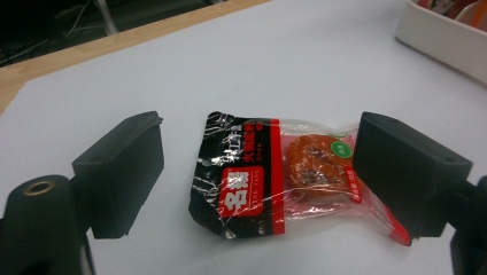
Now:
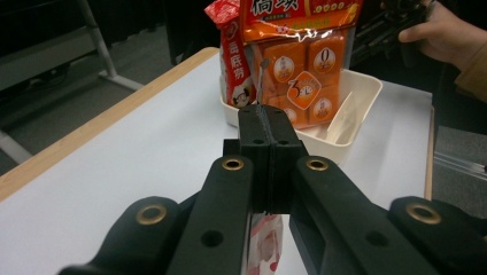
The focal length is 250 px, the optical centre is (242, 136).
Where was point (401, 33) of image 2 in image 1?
out of view
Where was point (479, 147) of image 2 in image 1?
out of view
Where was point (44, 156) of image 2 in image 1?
[173, 21]
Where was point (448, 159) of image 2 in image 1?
out of view
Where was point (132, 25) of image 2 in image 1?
out of view
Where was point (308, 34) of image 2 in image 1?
out of view
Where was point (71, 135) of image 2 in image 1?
[202, 10]
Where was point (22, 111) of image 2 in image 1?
[133, 15]
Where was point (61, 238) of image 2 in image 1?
[189, 97]
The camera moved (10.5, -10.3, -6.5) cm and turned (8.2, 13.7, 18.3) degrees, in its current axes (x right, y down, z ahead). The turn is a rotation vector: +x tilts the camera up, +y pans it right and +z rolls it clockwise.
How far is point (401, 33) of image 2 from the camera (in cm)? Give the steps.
Match in image 1: out of view, so can't triangulate
Depth by eye: about 39.4 cm
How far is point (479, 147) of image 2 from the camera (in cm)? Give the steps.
Match in image 1: out of view, so can't triangulate
Depth by eye: about 134.3 cm
